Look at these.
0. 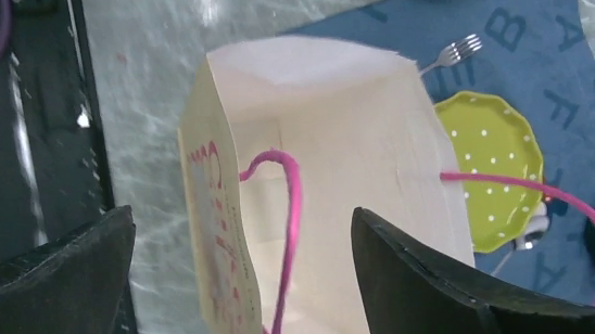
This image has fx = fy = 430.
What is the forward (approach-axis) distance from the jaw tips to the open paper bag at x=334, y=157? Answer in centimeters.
15.7

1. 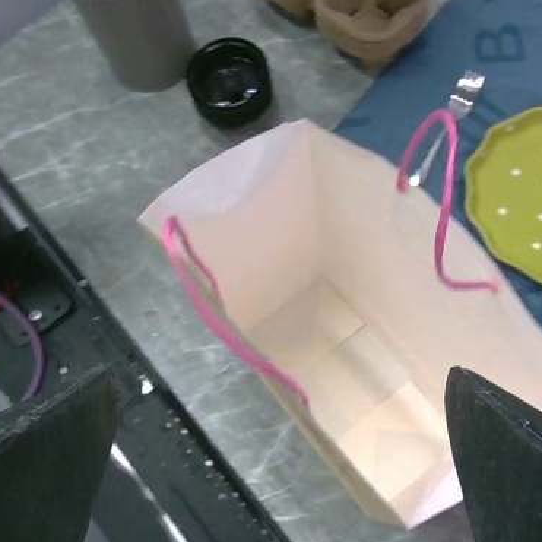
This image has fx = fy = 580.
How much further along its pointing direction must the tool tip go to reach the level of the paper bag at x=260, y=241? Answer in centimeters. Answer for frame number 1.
22.0

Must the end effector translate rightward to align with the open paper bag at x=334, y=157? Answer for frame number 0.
yep

